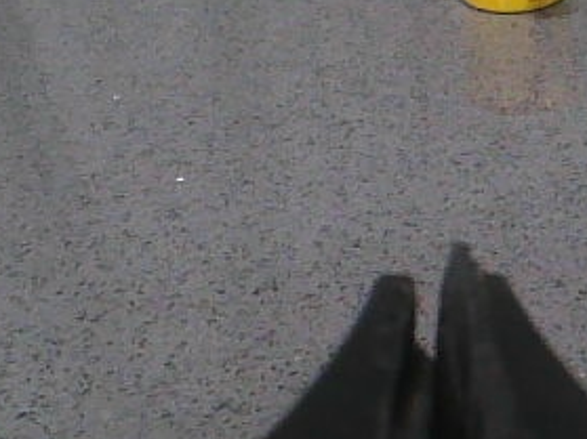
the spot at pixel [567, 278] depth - 14.8 in.
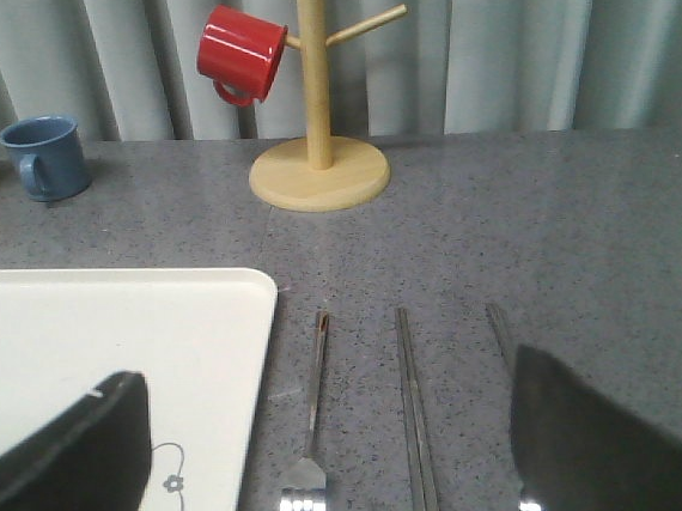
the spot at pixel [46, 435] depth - 3.4 in.
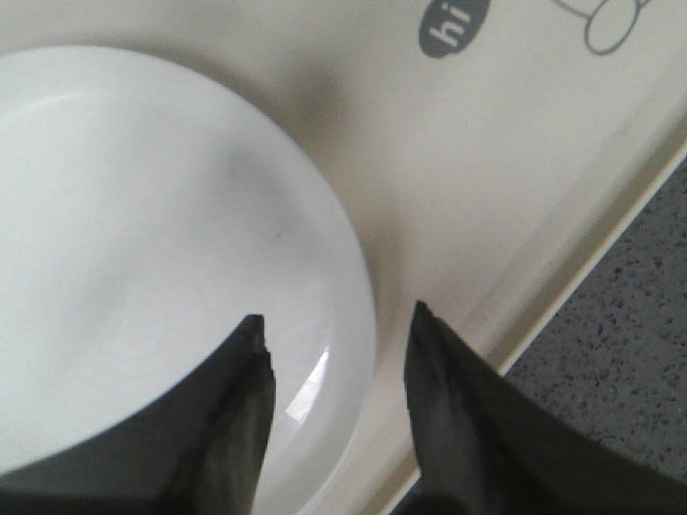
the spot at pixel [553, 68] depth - 7.2 in.
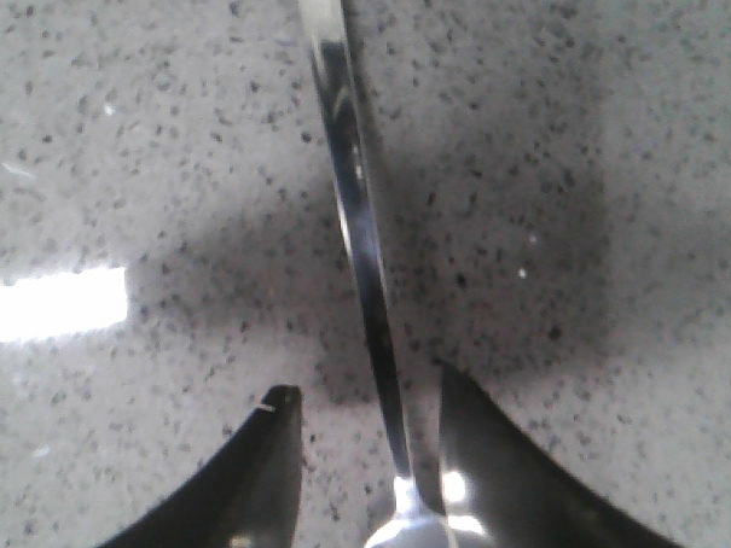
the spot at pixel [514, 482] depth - 3.1 in.
